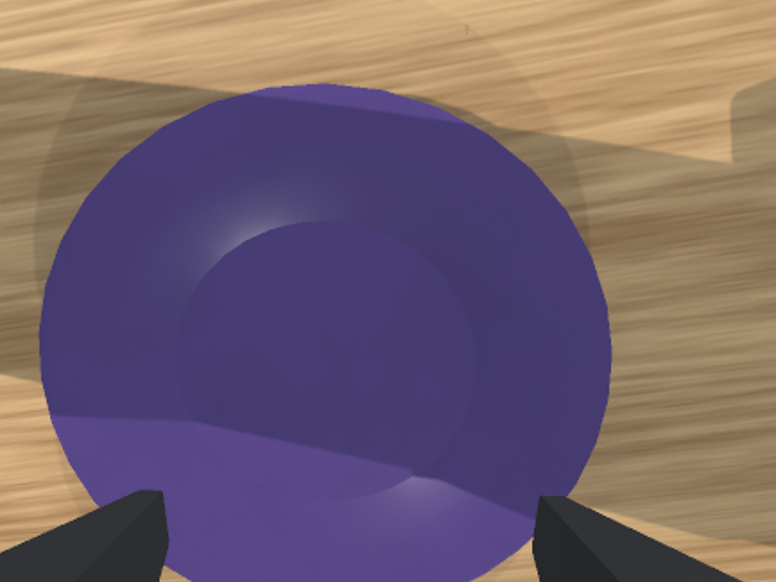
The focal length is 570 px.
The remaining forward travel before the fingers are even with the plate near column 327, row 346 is 8.4 cm.
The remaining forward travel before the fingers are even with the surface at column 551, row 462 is 6.9 cm.
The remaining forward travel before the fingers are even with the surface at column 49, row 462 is 8.7 cm.
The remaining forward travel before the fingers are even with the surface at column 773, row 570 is 8.0 cm.
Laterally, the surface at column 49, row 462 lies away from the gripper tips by 11.7 cm to the left.
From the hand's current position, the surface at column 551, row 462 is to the right.
